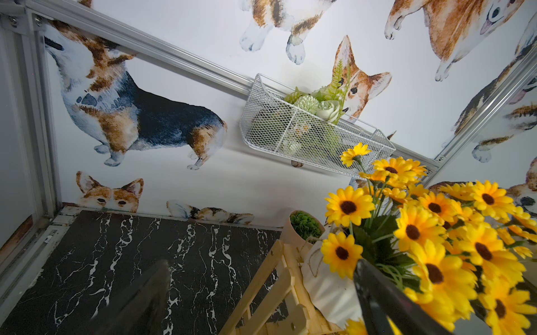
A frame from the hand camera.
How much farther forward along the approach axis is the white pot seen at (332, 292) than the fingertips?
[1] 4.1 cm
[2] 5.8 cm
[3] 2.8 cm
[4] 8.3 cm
2
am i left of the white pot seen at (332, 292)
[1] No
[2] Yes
2
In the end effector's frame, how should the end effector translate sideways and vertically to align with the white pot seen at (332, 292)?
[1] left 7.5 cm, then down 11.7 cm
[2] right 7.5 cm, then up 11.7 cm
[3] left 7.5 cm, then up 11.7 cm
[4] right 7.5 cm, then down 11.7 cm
4
